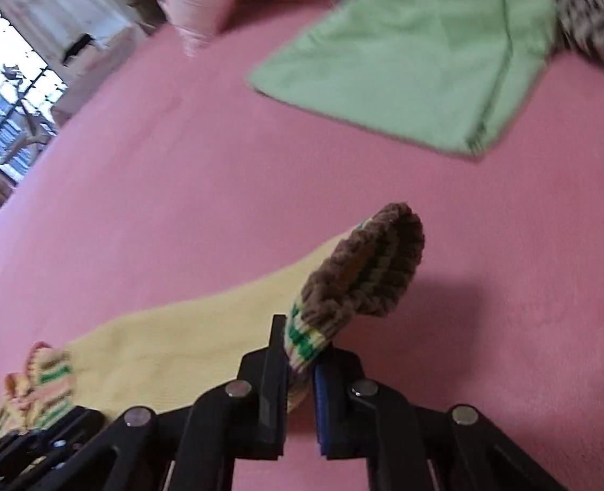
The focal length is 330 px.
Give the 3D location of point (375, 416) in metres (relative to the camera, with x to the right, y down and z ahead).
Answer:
(0.017, 0.039, 0.067)

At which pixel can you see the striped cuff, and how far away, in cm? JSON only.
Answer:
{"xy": [366, 266], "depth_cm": 12.2}

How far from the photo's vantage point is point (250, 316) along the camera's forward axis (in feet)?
0.647

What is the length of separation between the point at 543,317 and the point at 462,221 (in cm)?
7.4

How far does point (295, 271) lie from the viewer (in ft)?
0.662

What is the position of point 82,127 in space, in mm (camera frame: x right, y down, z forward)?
(-728, -386, 850)

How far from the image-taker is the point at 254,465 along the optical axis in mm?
148

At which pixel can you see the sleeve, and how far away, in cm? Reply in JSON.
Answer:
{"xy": [169, 345], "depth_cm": 21.5}

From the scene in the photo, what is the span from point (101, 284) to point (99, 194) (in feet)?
0.682

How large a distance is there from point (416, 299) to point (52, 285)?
484mm

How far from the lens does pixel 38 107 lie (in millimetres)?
1685

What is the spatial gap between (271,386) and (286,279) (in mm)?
123

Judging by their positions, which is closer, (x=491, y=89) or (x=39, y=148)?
(x=491, y=89)

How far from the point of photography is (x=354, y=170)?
23.3 centimetres

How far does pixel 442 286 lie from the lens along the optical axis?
0.523ft

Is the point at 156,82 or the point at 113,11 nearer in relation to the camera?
the point at 156,82

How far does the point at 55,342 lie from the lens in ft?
0.993

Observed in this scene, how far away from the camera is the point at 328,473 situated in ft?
0.433

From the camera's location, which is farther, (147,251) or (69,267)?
(69,267)
